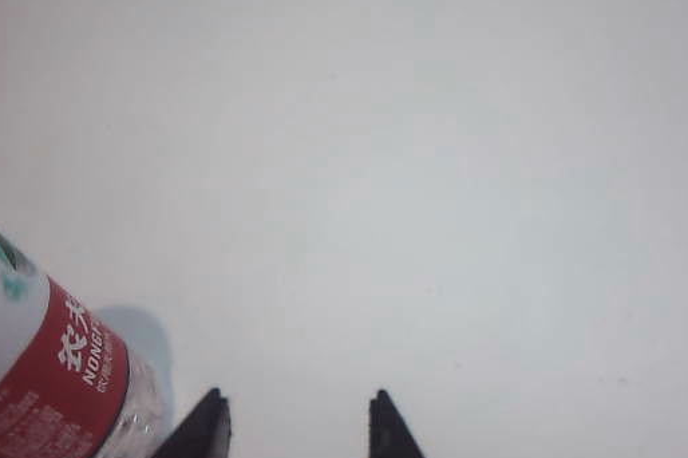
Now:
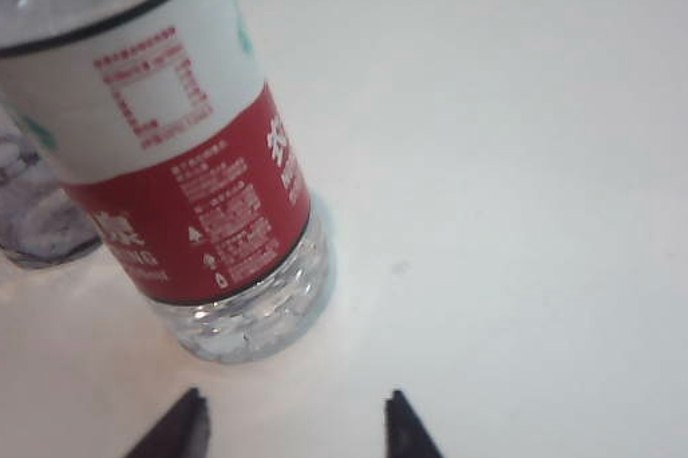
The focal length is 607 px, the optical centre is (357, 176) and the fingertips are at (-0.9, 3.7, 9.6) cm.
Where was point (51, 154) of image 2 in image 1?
out of view
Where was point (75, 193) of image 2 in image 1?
out of view
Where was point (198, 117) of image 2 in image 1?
out of view
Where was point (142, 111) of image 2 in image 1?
out of view
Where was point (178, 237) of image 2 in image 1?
out of view
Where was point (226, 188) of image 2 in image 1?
[20, 420]
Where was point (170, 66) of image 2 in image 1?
out of view
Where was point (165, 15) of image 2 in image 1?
out of view
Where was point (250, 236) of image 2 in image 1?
[59, 442]
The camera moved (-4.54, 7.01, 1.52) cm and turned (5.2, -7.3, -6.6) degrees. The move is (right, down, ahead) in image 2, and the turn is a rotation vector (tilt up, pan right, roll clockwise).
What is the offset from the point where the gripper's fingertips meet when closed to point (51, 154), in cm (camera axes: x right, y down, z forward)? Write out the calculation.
Match in image 1: out of view, so can't triangulate
Estimated depth ≈ 14.6 cm
Right of the camera = (x - centre x) * depth / focal length = (51 - 357) * 14.6 / 607 = -7.4 cm
Down from the camera = (y - centre y) * depth / focal length = (154 - 176) * 14.6 / 607 = -0.5 cm
Offset = (right, down, depth) - fingertips = (-7.4, -0.5, 14.6) - (-0.9, 3.7, 9.6) = (-6.5, -4.2, 5.0) cm
Between the fingers? no
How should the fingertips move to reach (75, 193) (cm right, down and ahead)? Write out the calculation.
Match in image 1: out of view, so can't triangulate
Estimated depth ≈ 15.6 cm
Right of the camera = (x - centre x) * depth / focal length = (75 - 357) * 15.6 / 607 = -7.2 cm
Down from the camera = (y - centre y) * depth / focal length = (193 - 176) * 15.6 / 607 = 0.4 cm
Offset = (right, down, depth) - fingertips = (-7.2, 0.4, 15.6) - (-0.9, 3.7, 9.6) = (-6.3, -3.3, 6.0) cm
Between the fingers? no
